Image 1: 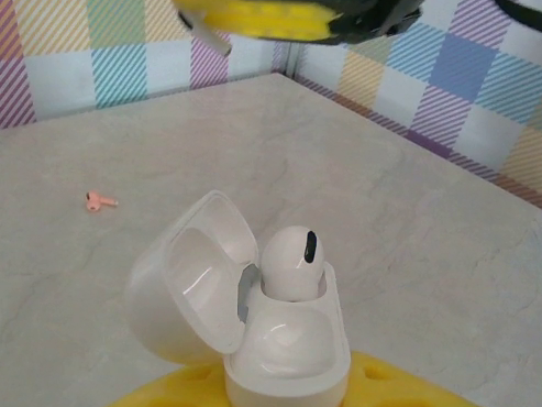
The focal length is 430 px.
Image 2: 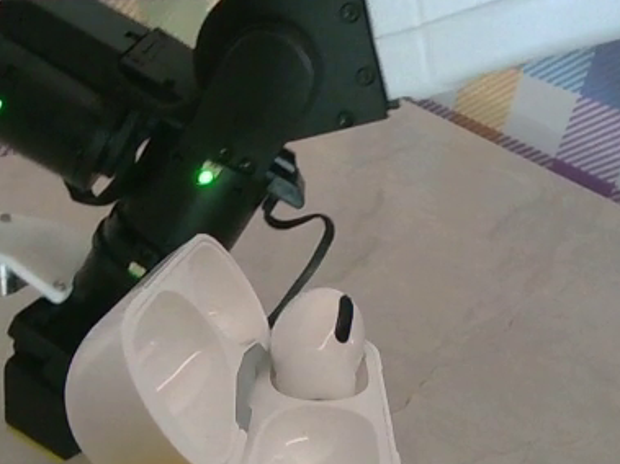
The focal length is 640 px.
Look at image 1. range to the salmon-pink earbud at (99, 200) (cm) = 45.9
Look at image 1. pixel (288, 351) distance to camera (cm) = 7.1
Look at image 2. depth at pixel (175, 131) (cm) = 25.7
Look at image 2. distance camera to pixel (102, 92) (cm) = 25.1
